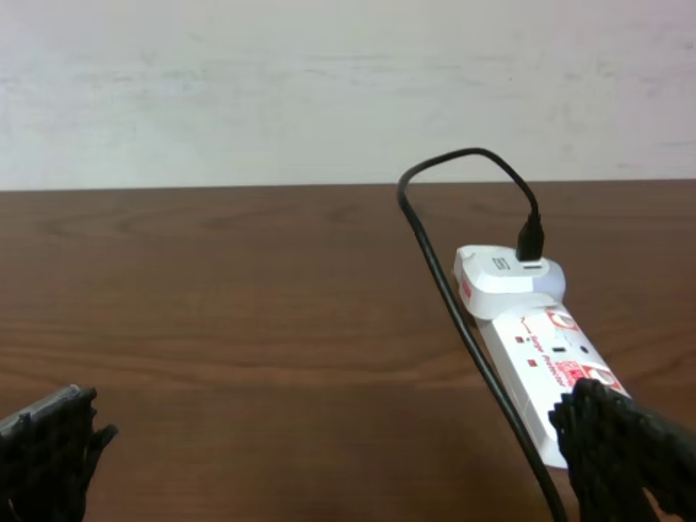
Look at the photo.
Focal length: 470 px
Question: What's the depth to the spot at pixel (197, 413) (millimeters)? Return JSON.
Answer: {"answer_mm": 298}

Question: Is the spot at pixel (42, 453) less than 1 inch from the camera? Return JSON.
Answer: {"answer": false}

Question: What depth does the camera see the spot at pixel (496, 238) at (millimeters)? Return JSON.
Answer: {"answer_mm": 485}

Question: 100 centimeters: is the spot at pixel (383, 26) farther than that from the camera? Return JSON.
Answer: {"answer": false}

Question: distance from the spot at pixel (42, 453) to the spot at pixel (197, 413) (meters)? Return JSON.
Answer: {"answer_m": 0.235}

